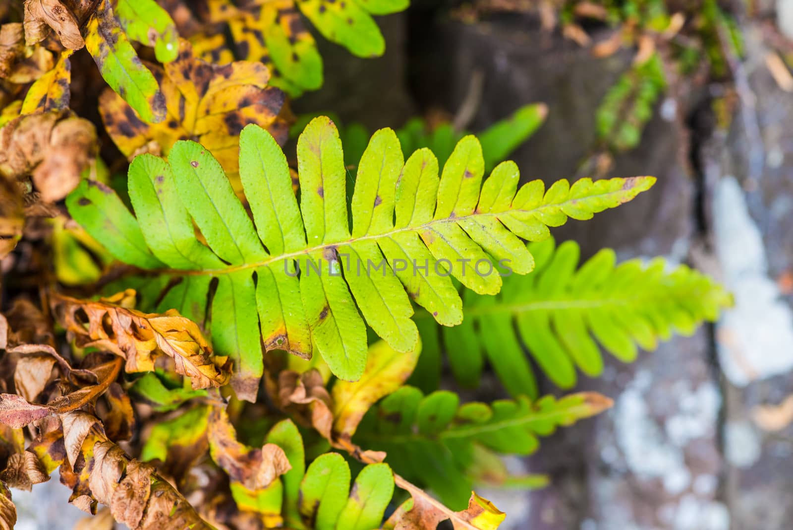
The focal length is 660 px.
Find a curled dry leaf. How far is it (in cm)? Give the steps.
Location: (143, 337)
Edge pixels: (51, 302), (229, 369)
Apparent size = sqrt((229 - 51)^2 + (369 - 302)^2) = 190 px
Real size ≈ 4.8 cm
Depth = focal length * real size / apparent size = 660 * 4.8 / 190 = 16.7 cm
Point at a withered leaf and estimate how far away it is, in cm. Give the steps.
Location: (200, 108)
Edge pixels: (102, 119), (283, 99)
Apparent size = sqrt((283 - 102)^2 + (119 - 99)^2) = 182 px
Real size ≈ 5.0 cm
Depth = focal length * real size / apparent size = 660 * 5.0 / 182 = 18.1 cm
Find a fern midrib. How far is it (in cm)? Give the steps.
Location: (384, 234)
Edge pixels: (162, 272), (622, 189)
Apparent size = sqrt((622 - 162)^2 + (272 - 189)^2) = 467 px
Real size ≈ 12.1 cm
Depth = focal length * real size / apparent size = 660 * 12.1 / 467 = 17.1 cm
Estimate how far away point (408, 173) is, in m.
0.17
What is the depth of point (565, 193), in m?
0.16
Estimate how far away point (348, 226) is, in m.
0.17
